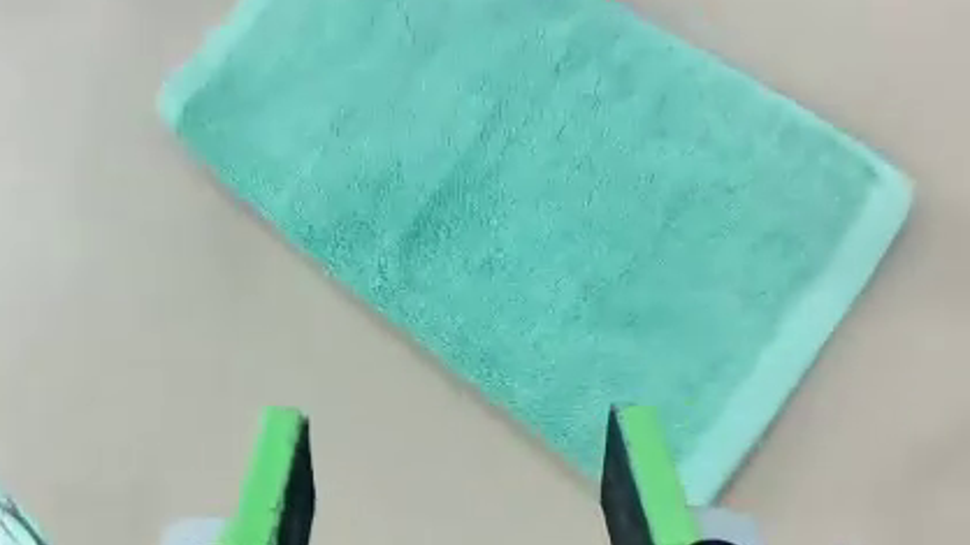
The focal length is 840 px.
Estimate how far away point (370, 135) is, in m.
0.401
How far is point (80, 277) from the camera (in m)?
0.484
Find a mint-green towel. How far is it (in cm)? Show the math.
Position in the image: (592, 214)
Edge pixels: (412, 335), (631, 15)
Span in the image = √((631 − 412)² + (335 − 15)²) = 388 px
True span ≈ 17.3 cm
Distance = focal length × true span ÷ span in the image = 840 × 17.3 ÷ 388 = 37.5 cm
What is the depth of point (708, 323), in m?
0.330
